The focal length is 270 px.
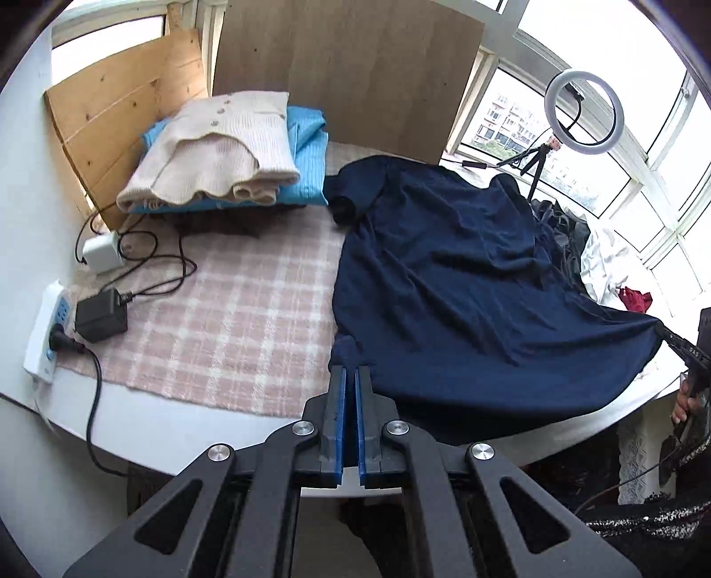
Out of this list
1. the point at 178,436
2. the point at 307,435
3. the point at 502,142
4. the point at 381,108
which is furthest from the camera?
the point at 502,142

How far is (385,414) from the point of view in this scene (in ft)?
0.274

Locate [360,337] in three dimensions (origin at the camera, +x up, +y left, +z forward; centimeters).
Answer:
(-3.8, -1.0, 28.3)

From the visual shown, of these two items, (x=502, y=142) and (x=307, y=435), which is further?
(x=502, y=142)

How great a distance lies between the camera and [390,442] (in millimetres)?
68

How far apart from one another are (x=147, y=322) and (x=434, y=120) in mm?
605

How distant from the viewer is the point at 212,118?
0.952 ft

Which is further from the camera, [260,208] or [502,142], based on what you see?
[502,142]

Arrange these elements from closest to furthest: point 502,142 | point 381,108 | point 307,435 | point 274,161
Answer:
1. point 307,435
2. point 274,161
3. point 381,108
4. point 502,142

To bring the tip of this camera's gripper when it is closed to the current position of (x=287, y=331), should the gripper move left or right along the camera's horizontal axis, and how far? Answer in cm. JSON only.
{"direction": "left", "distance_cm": 6.7}

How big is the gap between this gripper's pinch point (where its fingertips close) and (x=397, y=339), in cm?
17.0

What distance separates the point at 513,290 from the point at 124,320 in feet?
1.769

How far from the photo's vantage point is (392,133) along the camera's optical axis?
48.4cm

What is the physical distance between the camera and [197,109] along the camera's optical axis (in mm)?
300

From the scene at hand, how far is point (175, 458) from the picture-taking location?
187 mm

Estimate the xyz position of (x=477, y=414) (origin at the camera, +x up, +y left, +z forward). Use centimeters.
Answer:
(-10.9, -12.1, 22.5)

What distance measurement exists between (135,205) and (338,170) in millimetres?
356

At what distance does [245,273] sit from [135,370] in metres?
0.176

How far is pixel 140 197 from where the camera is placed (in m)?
0.229

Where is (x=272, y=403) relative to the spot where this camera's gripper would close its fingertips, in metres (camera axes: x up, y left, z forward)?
(-0.064, 0.076, 0.111)

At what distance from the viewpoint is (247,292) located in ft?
0.974

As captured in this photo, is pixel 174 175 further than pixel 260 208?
No

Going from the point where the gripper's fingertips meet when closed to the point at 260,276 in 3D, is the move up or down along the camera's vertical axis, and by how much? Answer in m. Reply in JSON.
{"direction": "up", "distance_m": 0.063}

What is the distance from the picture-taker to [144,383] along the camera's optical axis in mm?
214

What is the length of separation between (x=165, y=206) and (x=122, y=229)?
119 mm

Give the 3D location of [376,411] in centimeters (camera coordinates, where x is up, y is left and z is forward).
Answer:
(-3.6, -0.8, 8.4)

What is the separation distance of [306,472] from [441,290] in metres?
0.316
